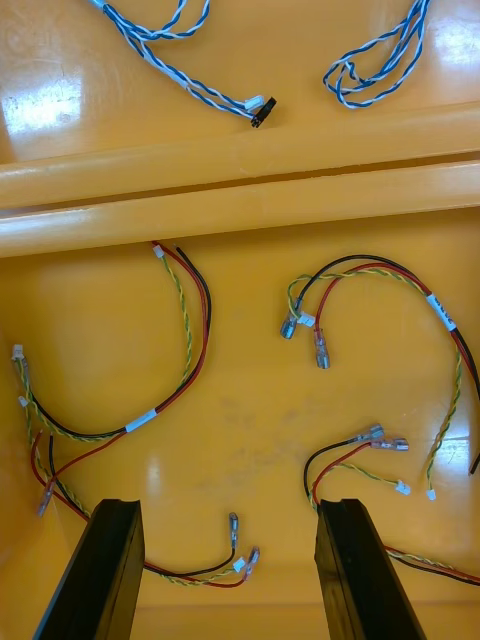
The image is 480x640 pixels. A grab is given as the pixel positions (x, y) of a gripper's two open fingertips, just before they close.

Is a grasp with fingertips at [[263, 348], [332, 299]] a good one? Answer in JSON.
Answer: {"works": true}

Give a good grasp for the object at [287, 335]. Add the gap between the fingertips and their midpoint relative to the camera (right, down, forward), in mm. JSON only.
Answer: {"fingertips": [[264, 353], [332, 292]], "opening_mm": 49, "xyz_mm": [35, 2, 212]}

